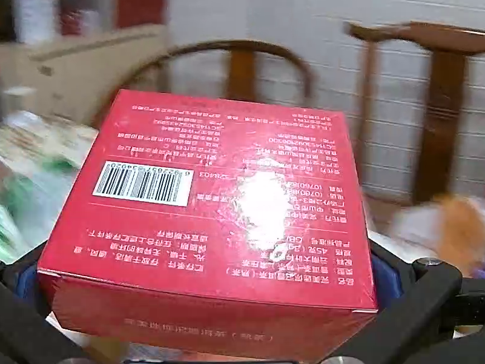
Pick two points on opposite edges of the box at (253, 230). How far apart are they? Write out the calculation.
Actual size: about 7.8 cm
Edges: (63, 210), (367, 242)
Apparent size = sqrt((367 - 63)^2 + (242 - 210)^2) = 306 px
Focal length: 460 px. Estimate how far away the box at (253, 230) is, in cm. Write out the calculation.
Depth = focal length * actual size / apparent size = 460 * 7.8 / 306 = 11.7 cm
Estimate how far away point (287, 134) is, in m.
0.140
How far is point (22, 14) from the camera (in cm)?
121.8
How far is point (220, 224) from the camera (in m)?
0.113
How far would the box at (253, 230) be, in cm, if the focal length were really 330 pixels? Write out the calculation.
Depth = focal length * actual size / apparent size = 330 * 7.8 / 306 = 8.4 cm
